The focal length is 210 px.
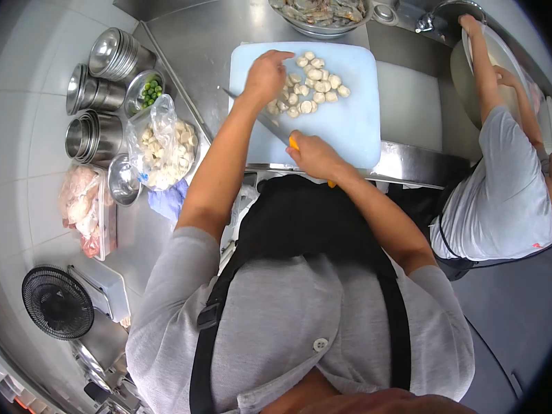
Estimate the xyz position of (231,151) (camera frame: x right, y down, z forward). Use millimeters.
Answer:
(-76, -95, 349)

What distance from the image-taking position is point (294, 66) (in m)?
0.454

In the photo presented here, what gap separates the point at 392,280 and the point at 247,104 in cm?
36.1

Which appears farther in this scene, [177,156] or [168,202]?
[168,202]

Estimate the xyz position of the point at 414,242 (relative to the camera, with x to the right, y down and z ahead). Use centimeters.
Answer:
(24.4, 6.1, 31.0)

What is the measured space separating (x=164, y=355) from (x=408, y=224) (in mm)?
400

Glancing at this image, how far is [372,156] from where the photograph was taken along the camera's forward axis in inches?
19.20

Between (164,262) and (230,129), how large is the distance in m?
0.245

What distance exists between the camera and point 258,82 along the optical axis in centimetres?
35.0

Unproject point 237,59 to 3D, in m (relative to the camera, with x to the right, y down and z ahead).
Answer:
(-0.097, -0.399, 0.465)

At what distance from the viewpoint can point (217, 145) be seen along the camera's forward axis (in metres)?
0.346

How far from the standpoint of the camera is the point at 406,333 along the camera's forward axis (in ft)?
0.500

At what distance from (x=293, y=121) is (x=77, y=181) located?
2.386 feet

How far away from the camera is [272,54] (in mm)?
351

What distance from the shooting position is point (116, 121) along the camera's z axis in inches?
23.96

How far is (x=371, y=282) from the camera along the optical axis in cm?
20.6

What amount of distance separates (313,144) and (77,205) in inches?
28.84

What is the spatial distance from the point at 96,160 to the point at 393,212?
0.963 meters

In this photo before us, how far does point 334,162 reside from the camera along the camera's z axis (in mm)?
378
